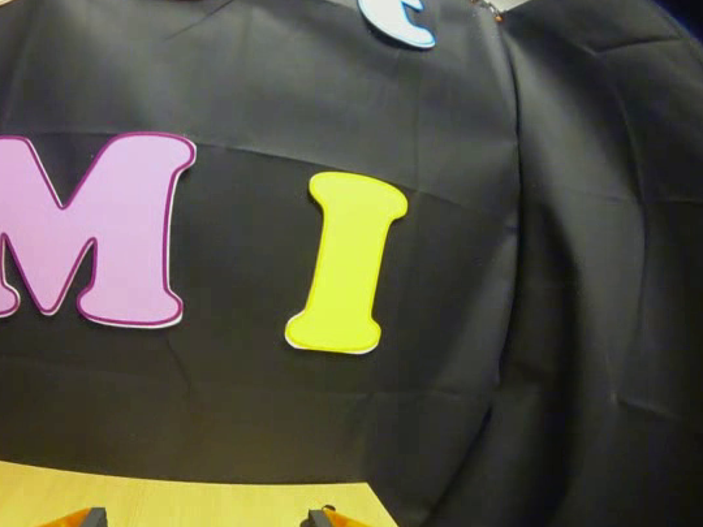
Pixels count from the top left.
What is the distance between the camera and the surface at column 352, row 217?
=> around 61.1 centimeters
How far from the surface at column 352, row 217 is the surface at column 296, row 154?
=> around 12.9 centimeters
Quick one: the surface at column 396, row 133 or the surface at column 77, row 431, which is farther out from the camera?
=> the surface at column 396, row 133
